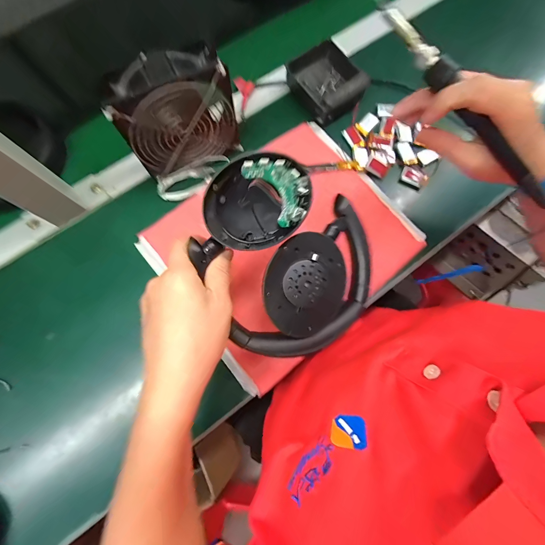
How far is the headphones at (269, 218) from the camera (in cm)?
23.1
